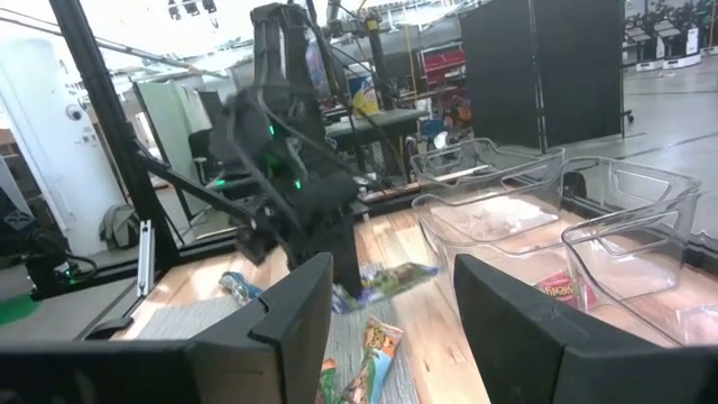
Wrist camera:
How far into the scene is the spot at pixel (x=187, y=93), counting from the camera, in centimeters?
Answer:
408 centimeters
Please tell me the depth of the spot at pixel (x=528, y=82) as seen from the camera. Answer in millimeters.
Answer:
3567 millimeters
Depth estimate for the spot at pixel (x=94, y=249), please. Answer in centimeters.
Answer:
372 centimeters
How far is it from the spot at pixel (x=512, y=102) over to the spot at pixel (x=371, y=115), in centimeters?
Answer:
288 centimeters
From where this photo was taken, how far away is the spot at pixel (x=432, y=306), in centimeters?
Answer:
43 centimeters
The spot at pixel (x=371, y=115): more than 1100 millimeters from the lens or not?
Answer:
yes
